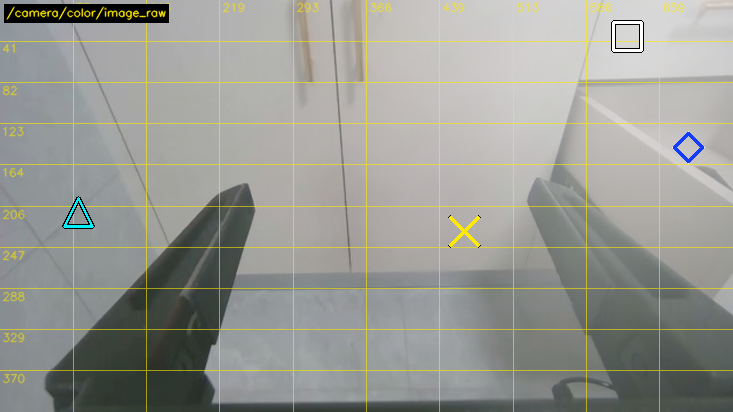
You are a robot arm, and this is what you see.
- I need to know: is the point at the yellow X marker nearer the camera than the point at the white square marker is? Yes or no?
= no
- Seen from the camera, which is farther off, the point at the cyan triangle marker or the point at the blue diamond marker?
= point at the blue diamond marker
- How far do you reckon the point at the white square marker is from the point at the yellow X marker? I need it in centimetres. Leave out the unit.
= 46.0
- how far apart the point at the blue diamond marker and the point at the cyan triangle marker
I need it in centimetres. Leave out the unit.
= 114.0
